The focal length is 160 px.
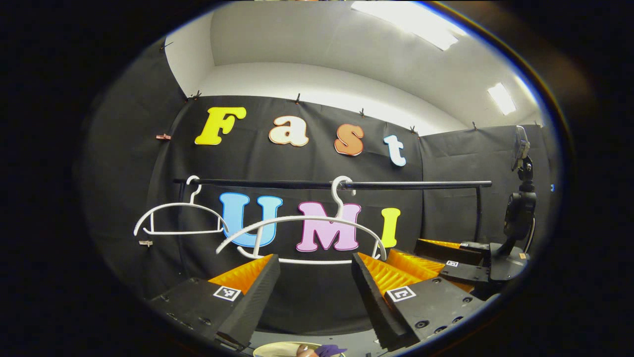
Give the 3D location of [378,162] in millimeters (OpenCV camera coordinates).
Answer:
(400, -135, 956)

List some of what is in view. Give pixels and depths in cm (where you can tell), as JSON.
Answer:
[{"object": "hamper", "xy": [292, 350]}, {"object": "rail", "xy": [396, 184], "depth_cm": 27.3}]

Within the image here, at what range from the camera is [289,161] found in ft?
2.845

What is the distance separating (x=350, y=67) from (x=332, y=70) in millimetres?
291

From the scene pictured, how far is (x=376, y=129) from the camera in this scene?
3.512 ft

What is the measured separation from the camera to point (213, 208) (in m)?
0.640

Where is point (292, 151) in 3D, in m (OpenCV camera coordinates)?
(-0.138, -0.193, 0.894)

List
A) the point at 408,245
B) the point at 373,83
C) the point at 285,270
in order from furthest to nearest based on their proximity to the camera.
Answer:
the point at 373,83, the point at 408,245, the point at 285,270

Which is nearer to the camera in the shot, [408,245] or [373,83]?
[408,245]

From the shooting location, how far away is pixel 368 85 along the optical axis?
5.187 feet

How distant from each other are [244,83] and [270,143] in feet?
3.317

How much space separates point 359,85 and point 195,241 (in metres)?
2.265

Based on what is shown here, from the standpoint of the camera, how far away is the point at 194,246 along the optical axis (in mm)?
536

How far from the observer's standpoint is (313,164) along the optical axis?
898 millimetres

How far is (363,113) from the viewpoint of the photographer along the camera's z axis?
3.844ft

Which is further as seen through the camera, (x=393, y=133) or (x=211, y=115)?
(x=393, y=133)

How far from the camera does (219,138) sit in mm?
811

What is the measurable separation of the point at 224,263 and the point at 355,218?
70.5 centimetres
